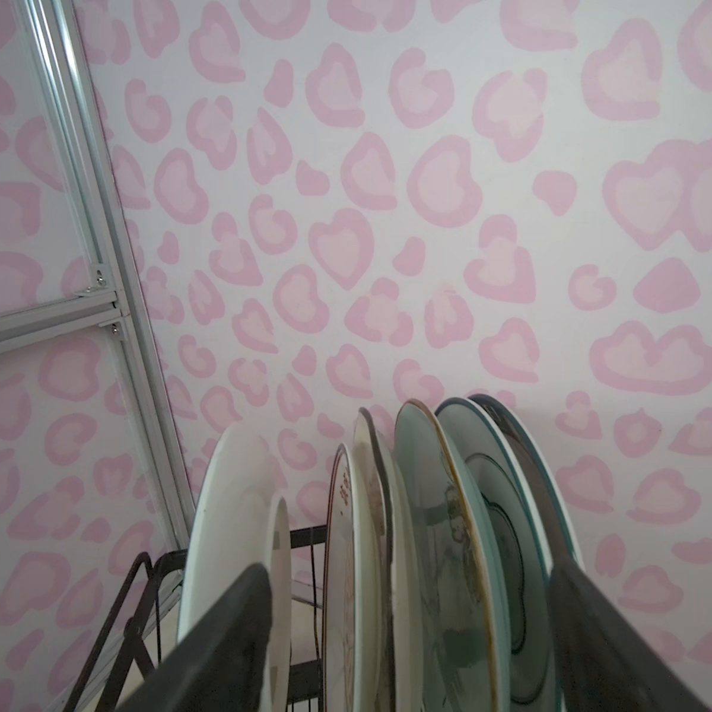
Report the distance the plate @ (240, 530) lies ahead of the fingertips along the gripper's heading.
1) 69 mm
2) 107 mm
1)
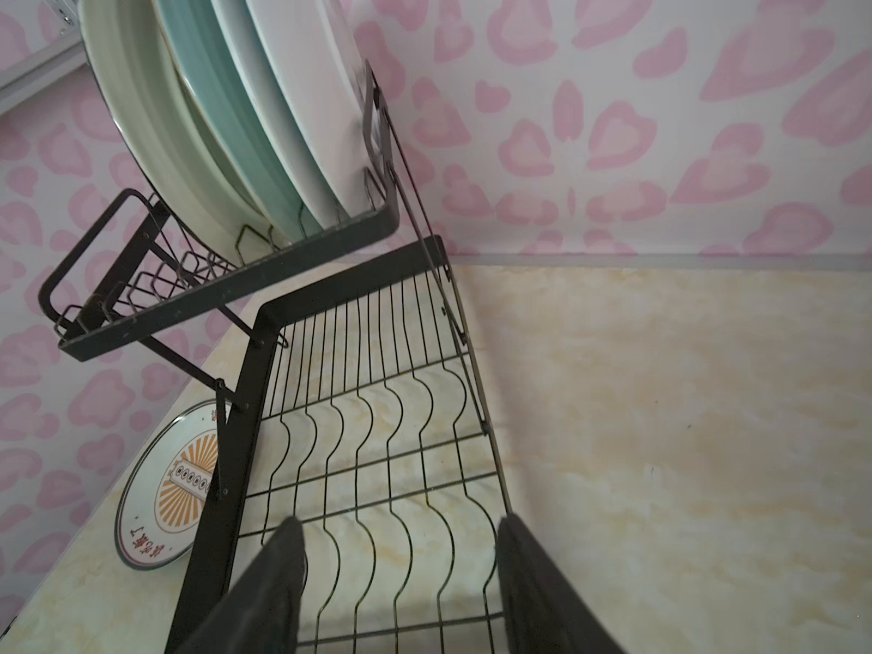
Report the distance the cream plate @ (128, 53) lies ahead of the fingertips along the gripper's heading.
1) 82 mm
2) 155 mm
2)
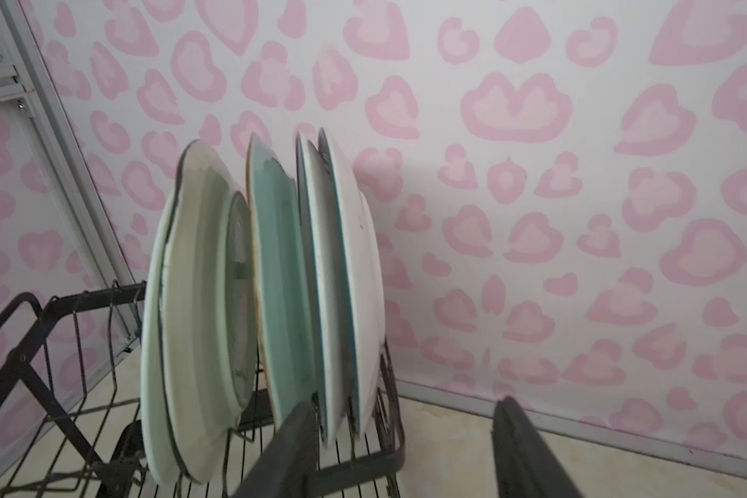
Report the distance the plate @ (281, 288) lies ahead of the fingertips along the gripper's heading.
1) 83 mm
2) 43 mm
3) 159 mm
1)
